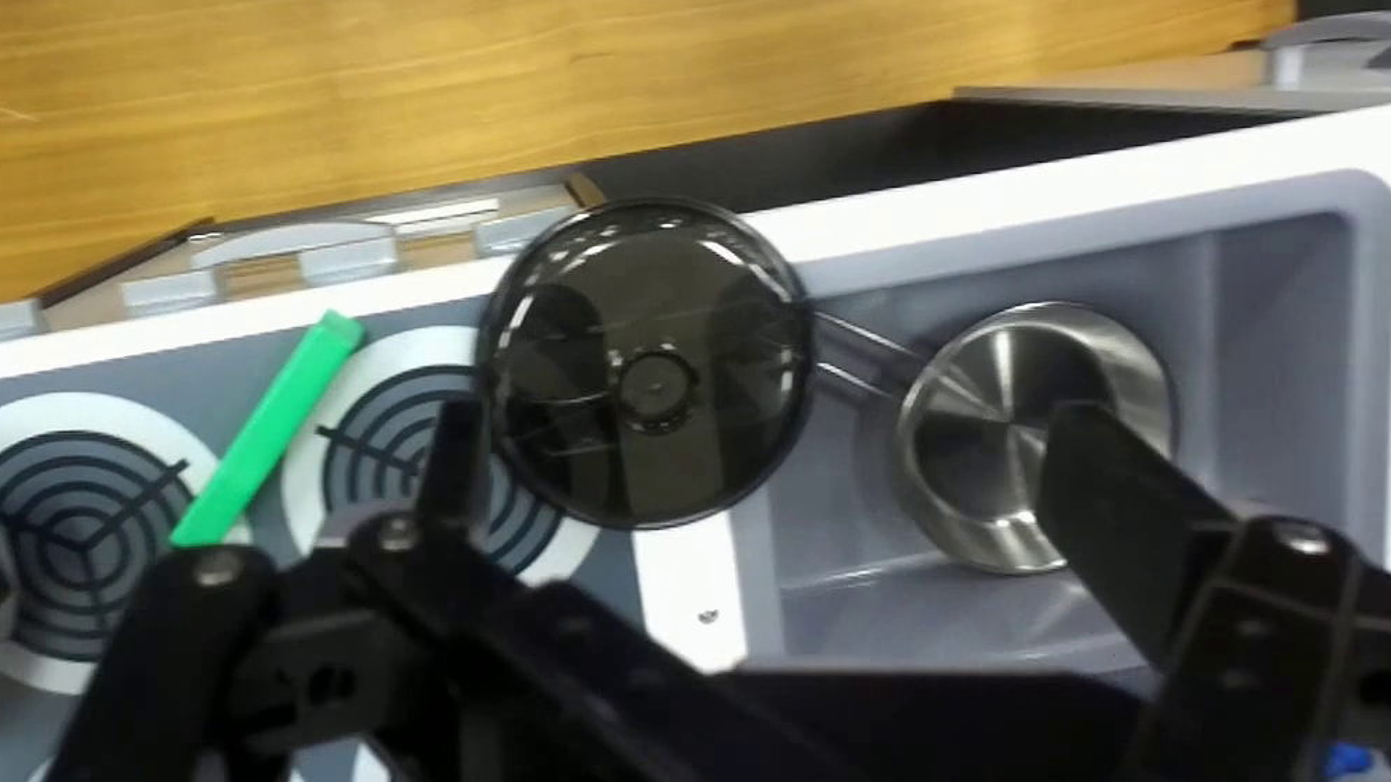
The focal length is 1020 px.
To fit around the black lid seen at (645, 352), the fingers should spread 11.6cm.
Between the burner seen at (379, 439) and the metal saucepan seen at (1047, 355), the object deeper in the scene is the metal saucepan.
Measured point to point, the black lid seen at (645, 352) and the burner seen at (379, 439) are 10.2cm apart.
